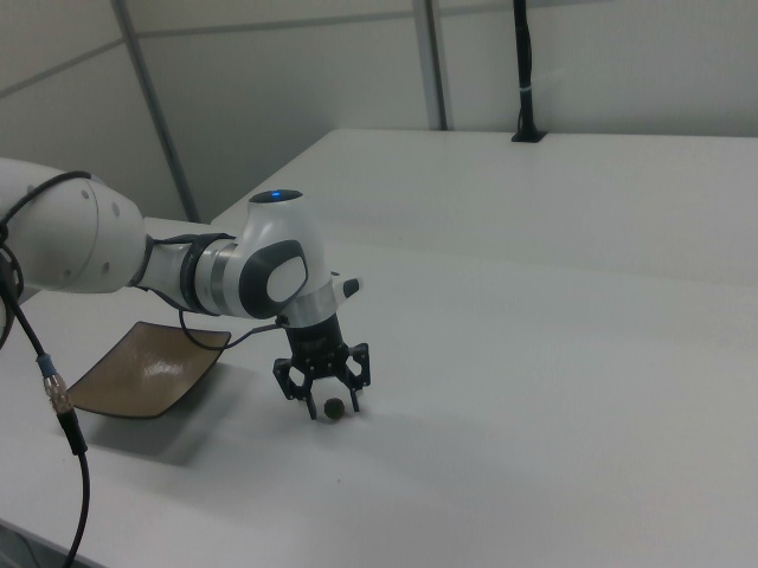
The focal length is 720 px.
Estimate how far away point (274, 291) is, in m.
0.854
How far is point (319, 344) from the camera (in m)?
0.980
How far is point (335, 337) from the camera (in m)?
0.995
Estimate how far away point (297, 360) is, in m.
1.020
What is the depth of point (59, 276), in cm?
63.5
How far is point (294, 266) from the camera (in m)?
0.876
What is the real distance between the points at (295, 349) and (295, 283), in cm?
14.5
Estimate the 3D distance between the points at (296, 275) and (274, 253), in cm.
4.3
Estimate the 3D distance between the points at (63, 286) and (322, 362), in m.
0.437
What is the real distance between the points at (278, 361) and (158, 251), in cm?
26.4
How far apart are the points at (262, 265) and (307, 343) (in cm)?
17.6
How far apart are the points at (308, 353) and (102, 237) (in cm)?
39.8
